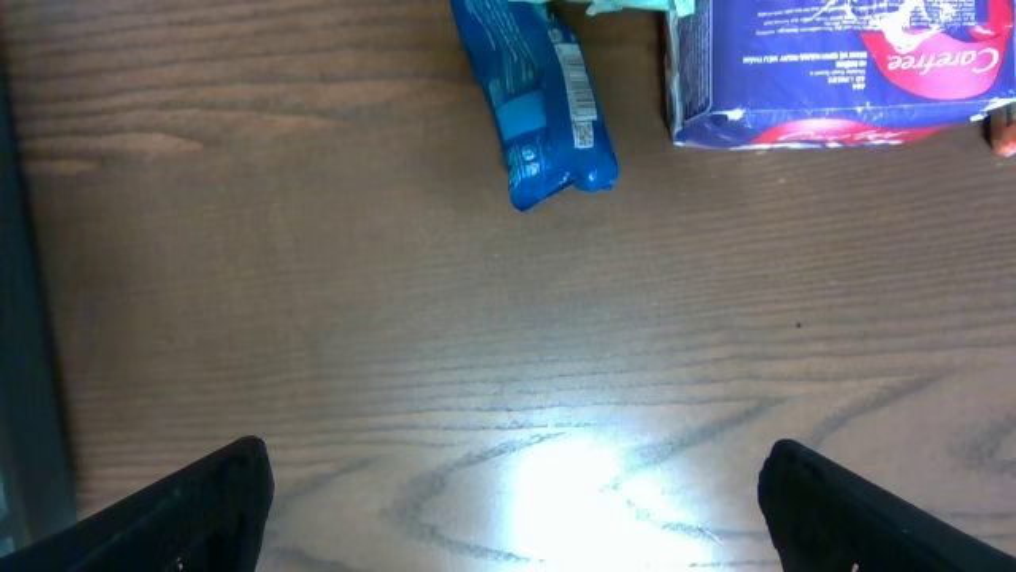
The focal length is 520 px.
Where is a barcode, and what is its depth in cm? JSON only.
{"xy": [573, 65], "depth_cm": 23.2}
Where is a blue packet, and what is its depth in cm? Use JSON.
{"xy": [519, 42], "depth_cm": 23.3}
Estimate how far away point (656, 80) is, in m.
0.26
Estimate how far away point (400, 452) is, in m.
0.28
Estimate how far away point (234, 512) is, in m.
0.09
